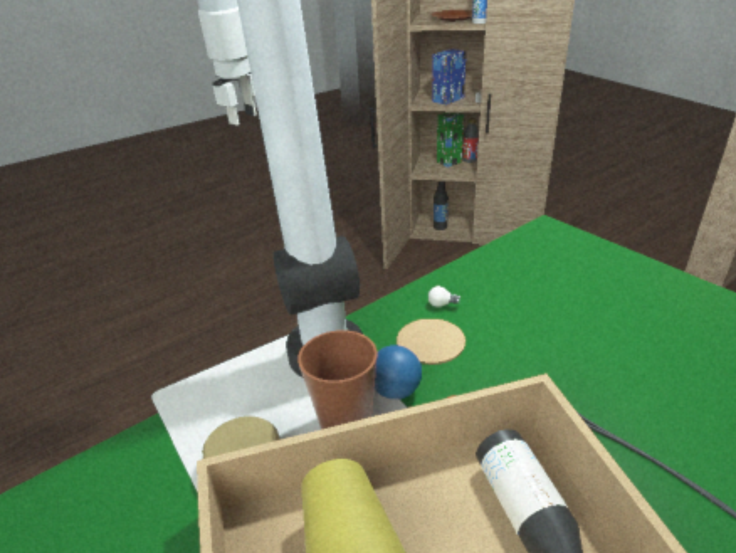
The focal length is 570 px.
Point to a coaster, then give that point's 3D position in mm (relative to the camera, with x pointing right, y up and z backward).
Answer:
(432, 340), at (91, -90, -797)

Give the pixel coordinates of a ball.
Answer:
(397, 372)

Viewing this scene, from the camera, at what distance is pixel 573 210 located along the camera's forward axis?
2.536 metres

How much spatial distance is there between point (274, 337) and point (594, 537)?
1476mm

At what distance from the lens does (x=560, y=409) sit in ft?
1.937

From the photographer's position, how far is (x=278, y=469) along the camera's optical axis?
578 millimetres

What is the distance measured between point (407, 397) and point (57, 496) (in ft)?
1.347

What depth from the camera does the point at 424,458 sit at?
2.059ft

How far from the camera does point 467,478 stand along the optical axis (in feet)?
1.974

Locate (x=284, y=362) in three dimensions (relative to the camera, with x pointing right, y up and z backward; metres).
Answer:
(-0.114, -0.118, -0.781)

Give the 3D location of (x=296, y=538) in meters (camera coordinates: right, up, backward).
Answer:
(-0.071, -0.260, -0.553)

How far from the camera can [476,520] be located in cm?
55.9

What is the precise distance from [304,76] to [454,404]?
37.3 centimetres

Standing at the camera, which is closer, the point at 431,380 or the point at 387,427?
the point at 387,427

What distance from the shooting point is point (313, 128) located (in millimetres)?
626

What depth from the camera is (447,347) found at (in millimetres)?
783

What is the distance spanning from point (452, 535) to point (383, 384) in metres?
0.191

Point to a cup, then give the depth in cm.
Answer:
[340,363], 67.1 cm

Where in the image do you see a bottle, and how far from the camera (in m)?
(536, 510), 0.508 m
